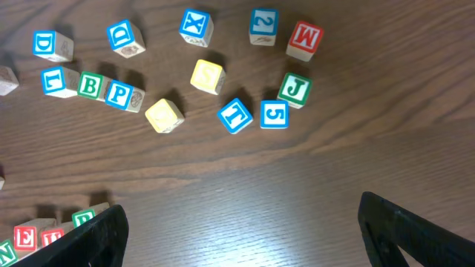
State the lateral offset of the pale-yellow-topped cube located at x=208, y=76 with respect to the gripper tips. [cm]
The side-to-side move that centers the gripper on the pale-yellow-topped cube located at x=208, y=76 is 3.1 cm to the left.
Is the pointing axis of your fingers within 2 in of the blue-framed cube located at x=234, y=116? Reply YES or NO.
YES
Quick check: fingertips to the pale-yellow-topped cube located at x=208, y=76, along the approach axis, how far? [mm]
The pale-yellow-topped cube located at x=208, y=76 lies ahead of the gripper tips, along the gripper axis, by 204 mm.
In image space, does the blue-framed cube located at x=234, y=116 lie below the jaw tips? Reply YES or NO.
NO.
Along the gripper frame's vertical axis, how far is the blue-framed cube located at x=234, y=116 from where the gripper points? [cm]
In the gripper frame, the vertical correction needed to align with the blue-framed cube located at x=234, y=116 is 2.4 cm down.
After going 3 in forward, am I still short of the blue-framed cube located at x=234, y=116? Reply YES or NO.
YES
